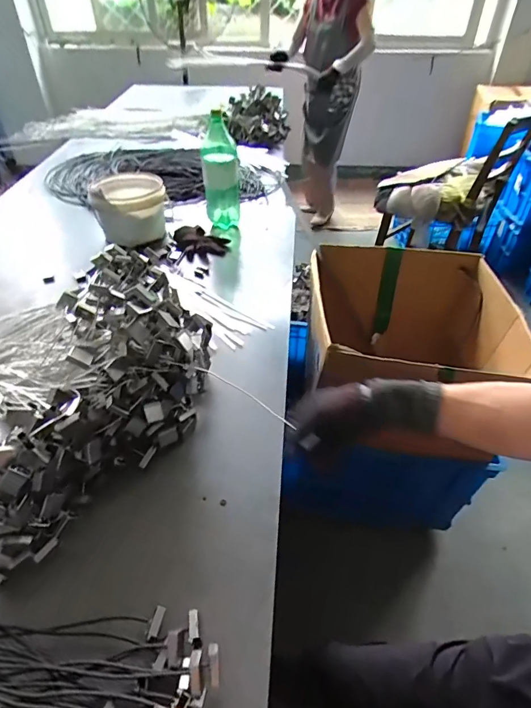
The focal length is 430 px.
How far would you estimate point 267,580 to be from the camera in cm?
59.2

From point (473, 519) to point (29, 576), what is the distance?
1.361 meters

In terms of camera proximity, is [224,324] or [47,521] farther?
[224,324]

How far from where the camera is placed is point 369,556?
52.84 inches

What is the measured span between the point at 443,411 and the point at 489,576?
3.725 feet

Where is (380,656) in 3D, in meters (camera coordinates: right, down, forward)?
(0.176, 0.462, 0.651)

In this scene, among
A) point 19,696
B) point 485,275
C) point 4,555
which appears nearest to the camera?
point 19,696

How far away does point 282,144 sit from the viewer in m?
2.232

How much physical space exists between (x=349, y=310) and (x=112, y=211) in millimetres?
806

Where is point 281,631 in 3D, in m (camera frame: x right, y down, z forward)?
(0.044, 0.792, 1.214)

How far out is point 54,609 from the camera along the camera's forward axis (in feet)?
1.769

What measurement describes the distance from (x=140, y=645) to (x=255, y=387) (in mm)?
460

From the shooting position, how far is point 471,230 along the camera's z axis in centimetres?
202.8

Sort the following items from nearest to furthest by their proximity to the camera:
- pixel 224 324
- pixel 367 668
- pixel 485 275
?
pixel 367 668, pixel 224 324, pixel 485 275

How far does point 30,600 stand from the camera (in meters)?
0.544

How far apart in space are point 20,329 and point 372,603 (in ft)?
4.030

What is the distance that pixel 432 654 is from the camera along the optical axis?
0.589 meters

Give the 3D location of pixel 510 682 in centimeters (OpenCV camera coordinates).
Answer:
(28.0, 37.4, 48.6)

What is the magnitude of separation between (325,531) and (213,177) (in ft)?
3.767

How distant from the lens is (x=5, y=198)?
1648 mm

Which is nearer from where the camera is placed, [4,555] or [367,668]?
[4,555]

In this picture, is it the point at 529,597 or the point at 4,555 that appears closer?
the point at 4,555

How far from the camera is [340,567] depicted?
132.0cm
